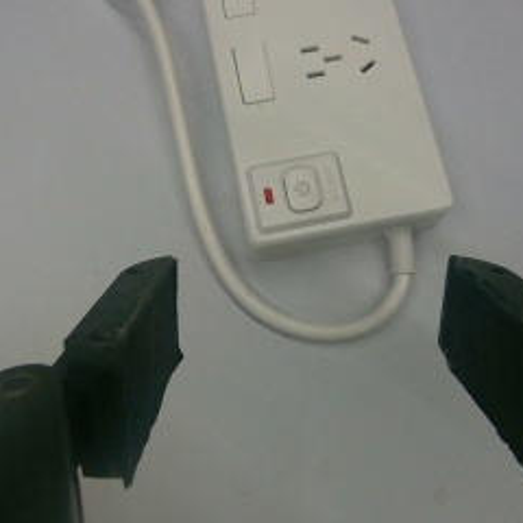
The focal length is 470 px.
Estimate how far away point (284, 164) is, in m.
0.191
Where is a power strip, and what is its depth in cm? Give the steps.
Location: (341, 171)
Edge pixels: (229, 130), (421, 93)
Size in the image = √((421 - 229)² + (130 - 93)²) = 196 px
Actual size ≈ 8.3 cm
Depth = focal length × actual size / size in the image = 470 × 8.3 / 196 = 19.9 cm
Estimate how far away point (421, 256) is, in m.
0.208
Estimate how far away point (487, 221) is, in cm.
21.1
